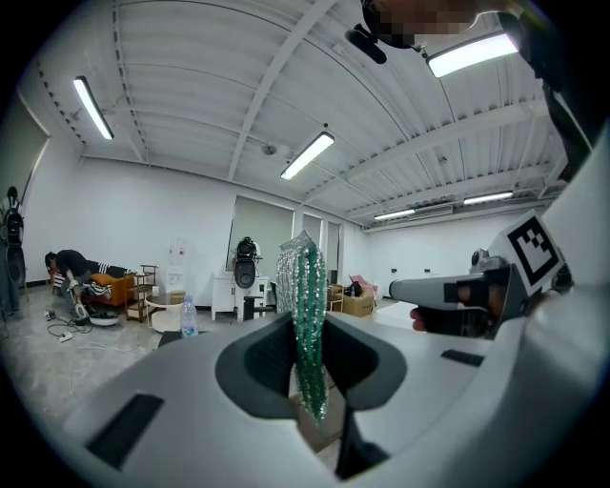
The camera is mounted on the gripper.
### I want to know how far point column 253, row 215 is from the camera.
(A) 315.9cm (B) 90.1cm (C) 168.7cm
A

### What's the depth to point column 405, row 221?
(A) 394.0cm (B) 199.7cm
A

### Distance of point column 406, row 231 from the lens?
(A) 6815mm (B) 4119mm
B

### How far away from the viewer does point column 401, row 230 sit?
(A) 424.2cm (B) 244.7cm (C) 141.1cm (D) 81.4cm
A

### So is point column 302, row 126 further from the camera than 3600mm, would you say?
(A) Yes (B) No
B

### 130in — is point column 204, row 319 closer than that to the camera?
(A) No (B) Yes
B

